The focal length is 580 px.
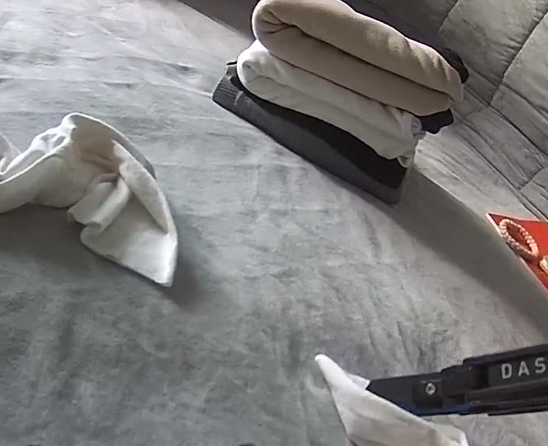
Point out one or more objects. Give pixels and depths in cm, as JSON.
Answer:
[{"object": "cuff", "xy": [396, 435], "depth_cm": 25.6}]

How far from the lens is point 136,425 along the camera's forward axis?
0.706 feet

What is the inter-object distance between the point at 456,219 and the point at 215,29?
420 millimetres

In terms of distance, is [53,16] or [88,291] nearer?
[88,291]

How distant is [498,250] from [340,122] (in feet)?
0.779

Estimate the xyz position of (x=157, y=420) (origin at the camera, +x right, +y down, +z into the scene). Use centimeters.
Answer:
(-4.7, 8.0, 22.2)

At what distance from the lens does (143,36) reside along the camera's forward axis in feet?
2.062

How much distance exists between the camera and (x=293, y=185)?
47.6 centimetres

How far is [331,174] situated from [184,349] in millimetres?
321

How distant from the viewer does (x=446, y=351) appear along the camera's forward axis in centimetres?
38.6

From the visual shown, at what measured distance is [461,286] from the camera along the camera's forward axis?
0.485 m

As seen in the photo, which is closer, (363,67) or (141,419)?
(141,419)

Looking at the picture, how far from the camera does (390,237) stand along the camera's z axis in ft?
1.612

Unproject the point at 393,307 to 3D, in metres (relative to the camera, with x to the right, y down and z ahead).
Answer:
(0.083, 0.055, 0.391)

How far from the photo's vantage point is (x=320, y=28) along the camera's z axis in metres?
0.493

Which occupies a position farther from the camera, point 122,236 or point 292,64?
point 292,64

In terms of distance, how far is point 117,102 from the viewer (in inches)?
17.79

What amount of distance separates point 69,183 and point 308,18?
0.290 metres
